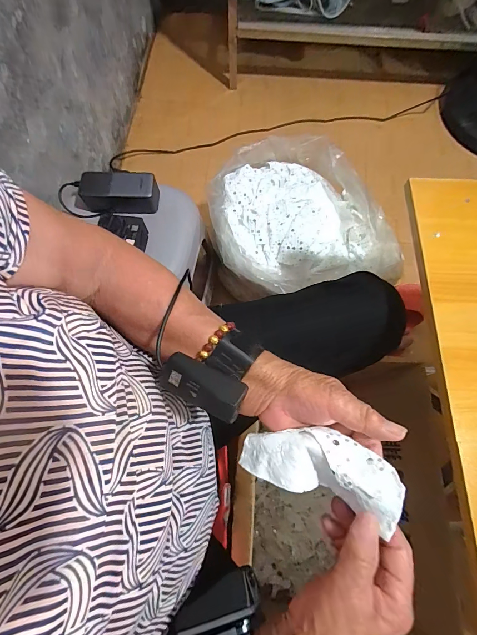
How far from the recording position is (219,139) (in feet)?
3.312

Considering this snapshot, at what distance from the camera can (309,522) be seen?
0.595 metres

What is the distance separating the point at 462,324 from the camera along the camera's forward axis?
0.328m

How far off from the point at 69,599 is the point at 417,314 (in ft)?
2.725

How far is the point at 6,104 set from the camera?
567 millimetres

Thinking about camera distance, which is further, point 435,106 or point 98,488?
point 435,106

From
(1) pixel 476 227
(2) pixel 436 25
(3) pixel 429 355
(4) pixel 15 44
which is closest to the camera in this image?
(1) pixel 476 227

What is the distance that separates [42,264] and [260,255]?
458 mm

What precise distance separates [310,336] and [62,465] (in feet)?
0.903

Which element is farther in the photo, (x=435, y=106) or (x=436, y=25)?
(x=435, y=106)

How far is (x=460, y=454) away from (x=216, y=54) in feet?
4.271

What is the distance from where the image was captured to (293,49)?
105.1cm

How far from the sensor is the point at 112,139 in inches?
37.03

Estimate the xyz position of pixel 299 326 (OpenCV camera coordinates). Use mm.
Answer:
(72, 10, 378)

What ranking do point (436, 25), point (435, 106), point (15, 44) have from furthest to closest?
point (435, 106)
point (436, 25)
point (15, 44)

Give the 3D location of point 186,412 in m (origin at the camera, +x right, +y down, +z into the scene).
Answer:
(-0.051, 0.093, 0.317)

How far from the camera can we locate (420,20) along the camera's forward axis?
0.890 m

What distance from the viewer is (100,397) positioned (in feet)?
0.686

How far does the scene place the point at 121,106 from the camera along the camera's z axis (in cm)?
96.4

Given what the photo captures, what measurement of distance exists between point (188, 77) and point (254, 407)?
1.177 meters

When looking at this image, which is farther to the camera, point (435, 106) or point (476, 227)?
point (435, 106)

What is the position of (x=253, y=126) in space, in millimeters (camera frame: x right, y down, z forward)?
(48, -596, 1010)

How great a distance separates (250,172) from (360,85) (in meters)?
0.648
